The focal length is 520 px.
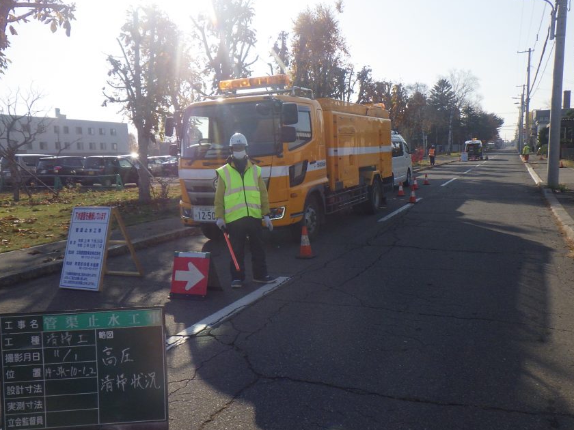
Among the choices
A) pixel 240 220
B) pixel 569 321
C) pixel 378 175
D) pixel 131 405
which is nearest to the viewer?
pixel 131 405

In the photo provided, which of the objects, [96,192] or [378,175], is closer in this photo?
[378,175]

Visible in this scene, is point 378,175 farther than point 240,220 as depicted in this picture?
Yes

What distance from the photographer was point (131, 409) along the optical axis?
2863 millimetres

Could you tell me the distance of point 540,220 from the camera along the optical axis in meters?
12.8

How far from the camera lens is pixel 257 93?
10.5 meters

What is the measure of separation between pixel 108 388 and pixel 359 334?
292 cm

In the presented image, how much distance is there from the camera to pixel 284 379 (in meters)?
4.21

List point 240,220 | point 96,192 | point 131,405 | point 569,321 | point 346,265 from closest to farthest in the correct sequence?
1. point 131,405
2. point 569,321
3. point 240,220
4. point 346,265
5. point 96,192

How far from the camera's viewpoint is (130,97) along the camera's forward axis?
17.5 metres

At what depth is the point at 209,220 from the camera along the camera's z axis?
9.52 m

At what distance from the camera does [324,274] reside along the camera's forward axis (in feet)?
25.7

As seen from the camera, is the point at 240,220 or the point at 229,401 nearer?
the point at 229,401

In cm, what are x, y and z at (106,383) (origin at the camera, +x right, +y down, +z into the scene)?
(-98, 92, 284)

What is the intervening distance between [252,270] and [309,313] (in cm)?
203

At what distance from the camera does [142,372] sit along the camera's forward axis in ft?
9.50

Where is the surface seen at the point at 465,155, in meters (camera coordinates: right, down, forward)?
(18.63, -6.24, 55.00)

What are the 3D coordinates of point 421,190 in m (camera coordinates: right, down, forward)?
(5.48, -0.99, 21.41)

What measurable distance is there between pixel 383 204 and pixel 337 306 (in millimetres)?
10282

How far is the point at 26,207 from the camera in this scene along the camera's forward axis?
17.3 meters

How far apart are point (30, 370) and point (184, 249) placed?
7514 millimetres

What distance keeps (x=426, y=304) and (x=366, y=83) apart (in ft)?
97.3

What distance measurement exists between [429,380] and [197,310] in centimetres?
299
